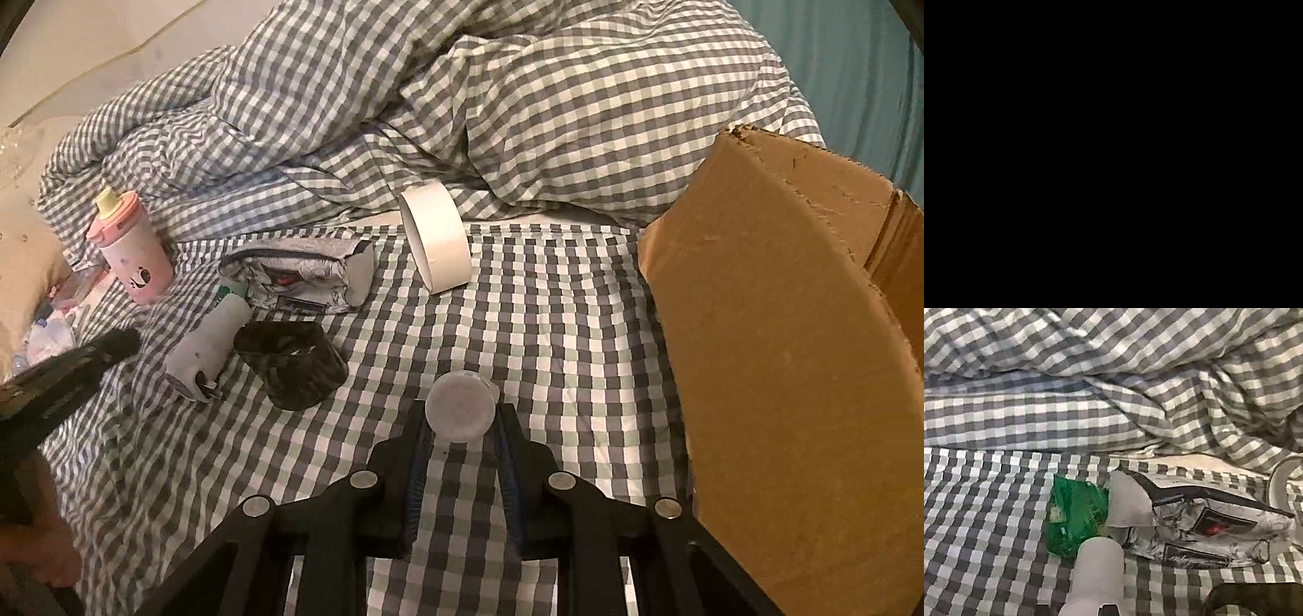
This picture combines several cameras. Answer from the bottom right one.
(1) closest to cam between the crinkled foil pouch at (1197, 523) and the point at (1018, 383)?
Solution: The crinkled foil pouch at (1197, 523).
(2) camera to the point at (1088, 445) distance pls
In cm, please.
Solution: 34.9 cm.
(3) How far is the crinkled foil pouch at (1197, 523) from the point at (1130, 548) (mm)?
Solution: 52 mm.
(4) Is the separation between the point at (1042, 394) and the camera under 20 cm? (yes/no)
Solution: No.
